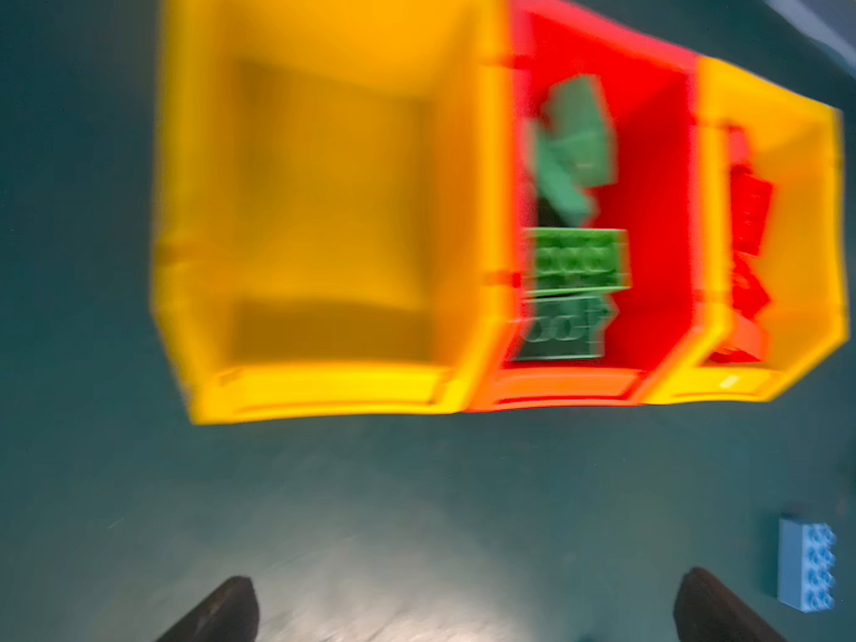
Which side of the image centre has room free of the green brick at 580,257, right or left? Left
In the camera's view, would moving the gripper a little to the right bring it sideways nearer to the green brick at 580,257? Yes
